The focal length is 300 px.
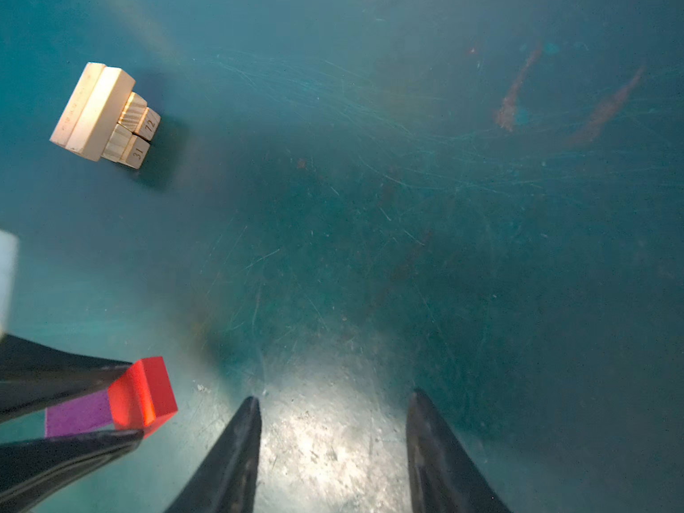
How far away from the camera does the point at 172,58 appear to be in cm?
27.9

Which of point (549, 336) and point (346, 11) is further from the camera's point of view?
point (346, 11)

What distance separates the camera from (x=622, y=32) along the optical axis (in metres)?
0.179

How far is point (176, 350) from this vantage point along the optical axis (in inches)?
8.47

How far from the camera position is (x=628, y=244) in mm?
160

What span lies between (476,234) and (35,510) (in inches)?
14.36

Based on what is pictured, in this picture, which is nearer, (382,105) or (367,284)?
(367,284)

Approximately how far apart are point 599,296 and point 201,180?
0.268 metres

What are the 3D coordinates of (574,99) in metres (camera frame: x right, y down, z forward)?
(0.134, -0.085, 0.179)

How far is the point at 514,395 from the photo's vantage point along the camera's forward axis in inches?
6.31

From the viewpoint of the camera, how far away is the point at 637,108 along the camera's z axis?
170 millimetres

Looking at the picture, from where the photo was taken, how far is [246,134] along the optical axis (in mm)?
236

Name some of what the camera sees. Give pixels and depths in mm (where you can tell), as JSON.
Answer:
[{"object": "red cube", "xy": [143, 391], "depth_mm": 151}, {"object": "tower", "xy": [104, 114], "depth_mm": 228}, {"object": "purple cube", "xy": [78, 413]}]

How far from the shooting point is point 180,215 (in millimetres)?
238

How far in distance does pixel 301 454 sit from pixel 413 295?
109mm

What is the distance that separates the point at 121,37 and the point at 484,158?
40.2 centimetres

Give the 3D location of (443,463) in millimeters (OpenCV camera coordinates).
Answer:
(22, 42, 70)

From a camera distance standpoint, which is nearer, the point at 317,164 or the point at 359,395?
the point at 359,395
